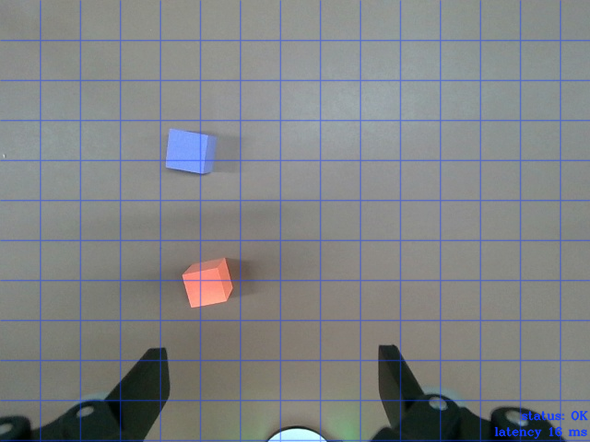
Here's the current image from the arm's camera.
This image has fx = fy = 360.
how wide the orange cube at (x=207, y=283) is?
about 0.084 metres
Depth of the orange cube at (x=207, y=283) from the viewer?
about 0.597 metres
